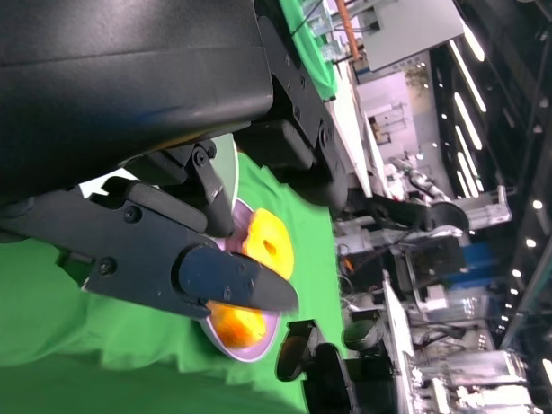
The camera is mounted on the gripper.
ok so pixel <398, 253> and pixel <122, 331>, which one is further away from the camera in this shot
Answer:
Pixel <398, 253>
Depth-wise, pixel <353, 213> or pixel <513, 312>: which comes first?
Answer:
Pixel <353, 213>
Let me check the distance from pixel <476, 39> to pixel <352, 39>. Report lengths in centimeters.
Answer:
449cm
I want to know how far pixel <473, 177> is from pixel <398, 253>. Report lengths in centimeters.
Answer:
197cm
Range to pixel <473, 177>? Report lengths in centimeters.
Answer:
455cm
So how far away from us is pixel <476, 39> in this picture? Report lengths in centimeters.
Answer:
450cm
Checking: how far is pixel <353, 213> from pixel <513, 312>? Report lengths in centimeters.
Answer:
382cm
